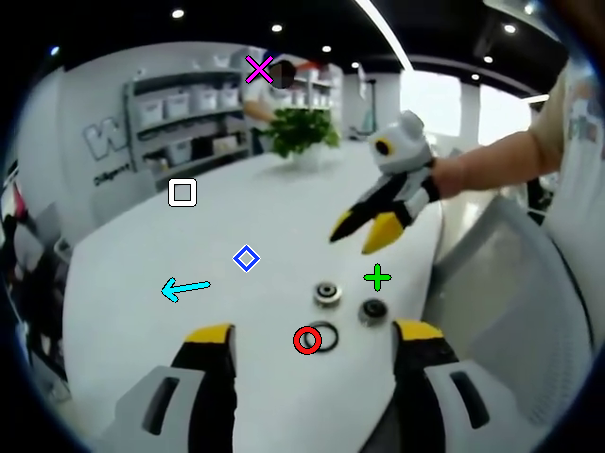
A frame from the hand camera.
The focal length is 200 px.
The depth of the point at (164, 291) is 11.8 inches.
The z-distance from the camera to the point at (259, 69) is 76.9 inches.
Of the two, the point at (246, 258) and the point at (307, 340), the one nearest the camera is the point at (307, 340).
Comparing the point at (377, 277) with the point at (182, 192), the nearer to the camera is the point at (377, 277).
